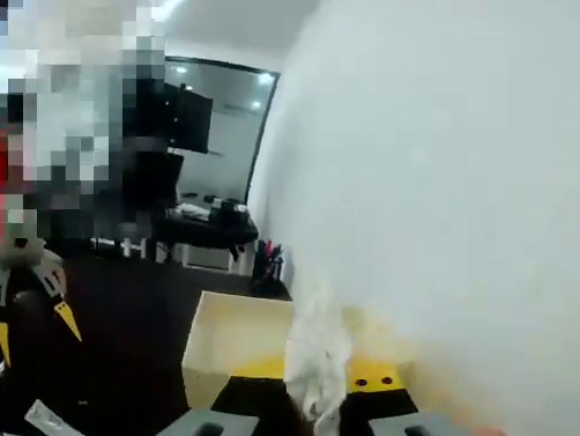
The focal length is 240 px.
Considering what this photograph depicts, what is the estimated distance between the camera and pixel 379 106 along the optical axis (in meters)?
0.38

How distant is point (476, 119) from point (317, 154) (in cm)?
49.8

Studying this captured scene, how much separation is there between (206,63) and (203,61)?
0.110 ft

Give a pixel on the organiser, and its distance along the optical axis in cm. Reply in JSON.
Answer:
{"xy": [235, 331], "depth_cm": 21.8}

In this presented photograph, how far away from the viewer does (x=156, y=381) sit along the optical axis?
0.817 ft

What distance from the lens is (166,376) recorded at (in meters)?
0.27

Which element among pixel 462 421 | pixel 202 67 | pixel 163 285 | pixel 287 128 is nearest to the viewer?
pixel 462 421

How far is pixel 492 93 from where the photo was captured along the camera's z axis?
0.517 feet

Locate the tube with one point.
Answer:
(56, 423)

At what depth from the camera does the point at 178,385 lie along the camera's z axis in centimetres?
25.5

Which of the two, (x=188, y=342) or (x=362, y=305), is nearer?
(x=188, y=342)

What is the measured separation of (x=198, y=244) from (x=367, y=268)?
1184 millimetres

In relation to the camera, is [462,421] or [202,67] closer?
[462,421]

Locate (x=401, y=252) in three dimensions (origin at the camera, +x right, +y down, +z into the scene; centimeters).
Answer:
(13.3, 4.0, 26.9)

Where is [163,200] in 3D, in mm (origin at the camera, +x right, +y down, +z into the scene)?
(-678, -104, 1185)

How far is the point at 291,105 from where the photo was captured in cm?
125.5

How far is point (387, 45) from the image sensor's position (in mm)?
374

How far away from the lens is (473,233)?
174mm

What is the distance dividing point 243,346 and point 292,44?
2.45 metres
